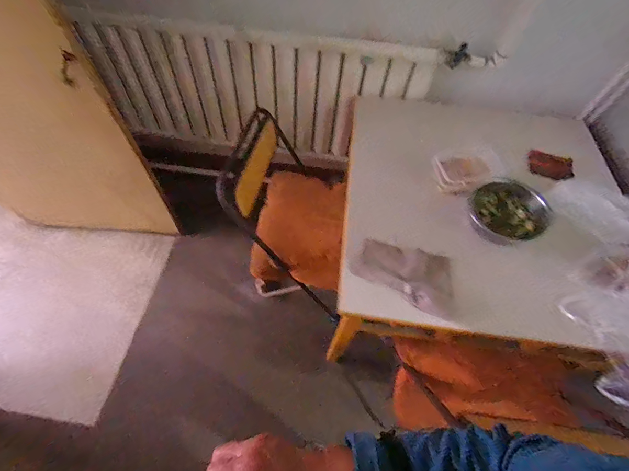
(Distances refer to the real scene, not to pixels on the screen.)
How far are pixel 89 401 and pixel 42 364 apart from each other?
30.8cm

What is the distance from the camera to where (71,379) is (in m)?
1.433

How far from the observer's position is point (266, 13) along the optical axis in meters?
1.006

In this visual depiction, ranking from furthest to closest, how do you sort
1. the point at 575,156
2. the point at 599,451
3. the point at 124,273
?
1. the point at 124,273
2. the point at 575,156
3. the point at 599,451

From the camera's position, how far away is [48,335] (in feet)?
4.790

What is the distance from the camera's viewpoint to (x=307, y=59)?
3.669ft

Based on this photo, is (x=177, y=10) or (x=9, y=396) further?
(x=9, y=396)

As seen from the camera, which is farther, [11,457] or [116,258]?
[116,258]

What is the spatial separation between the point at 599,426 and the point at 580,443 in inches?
2.39

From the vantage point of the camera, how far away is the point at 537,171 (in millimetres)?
984

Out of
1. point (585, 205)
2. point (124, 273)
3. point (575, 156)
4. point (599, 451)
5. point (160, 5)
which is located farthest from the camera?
point (124, 273)

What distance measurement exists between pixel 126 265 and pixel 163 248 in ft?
0.703

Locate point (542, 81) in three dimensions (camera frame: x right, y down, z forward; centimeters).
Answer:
(81.9, -55.4, 110.8)

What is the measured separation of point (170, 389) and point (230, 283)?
21.77 inches

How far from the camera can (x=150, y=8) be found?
102.8cm

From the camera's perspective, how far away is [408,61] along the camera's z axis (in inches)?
41.98

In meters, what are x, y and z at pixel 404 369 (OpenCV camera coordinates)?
(0.283, 0.423, 0.945)

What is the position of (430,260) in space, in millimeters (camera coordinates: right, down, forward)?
(292, 63, 761)

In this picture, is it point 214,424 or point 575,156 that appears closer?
point 575,156

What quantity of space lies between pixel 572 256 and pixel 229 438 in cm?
137.9

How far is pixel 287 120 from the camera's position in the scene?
1.361m

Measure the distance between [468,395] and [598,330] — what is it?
1.142 feet

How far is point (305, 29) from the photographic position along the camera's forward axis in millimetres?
1028
